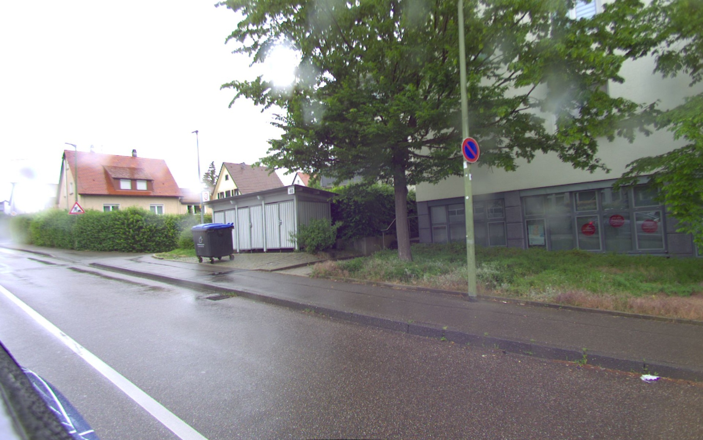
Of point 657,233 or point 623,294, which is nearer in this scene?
point 623,294

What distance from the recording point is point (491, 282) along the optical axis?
6.77 m

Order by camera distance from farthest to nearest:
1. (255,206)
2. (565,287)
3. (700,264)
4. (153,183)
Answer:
(153,183) → (255,206) → (700,264) → (565,287)

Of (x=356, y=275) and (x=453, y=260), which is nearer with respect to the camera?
(x=356, y=275)

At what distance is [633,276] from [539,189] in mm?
5142

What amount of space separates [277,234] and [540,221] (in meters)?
8.73

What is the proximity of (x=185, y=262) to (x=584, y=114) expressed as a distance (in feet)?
41.6

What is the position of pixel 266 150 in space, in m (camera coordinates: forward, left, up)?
(10.82, 2.35, 1.96)

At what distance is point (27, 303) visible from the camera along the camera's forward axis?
7.37 m

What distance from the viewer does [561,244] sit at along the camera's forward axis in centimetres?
1098

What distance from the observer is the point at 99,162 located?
41470 mm

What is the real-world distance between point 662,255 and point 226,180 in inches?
2091

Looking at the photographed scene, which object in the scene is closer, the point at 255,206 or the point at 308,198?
the point at 308,198

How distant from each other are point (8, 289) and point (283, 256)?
7100 mm

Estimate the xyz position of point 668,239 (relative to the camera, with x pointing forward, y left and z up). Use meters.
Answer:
(9.29, -8.20, -0.52)

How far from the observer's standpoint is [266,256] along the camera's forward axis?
12.8 metres

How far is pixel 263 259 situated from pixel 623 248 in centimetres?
1061

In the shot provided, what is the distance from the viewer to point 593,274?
274 inches

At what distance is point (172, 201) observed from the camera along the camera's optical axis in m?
44.2

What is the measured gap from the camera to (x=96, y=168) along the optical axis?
4072cm

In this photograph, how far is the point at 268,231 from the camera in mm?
13546

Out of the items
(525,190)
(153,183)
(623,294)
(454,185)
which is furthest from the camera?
(153,183)

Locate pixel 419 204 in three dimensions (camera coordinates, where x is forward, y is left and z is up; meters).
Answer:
(13.49, -2.72, 0.51)
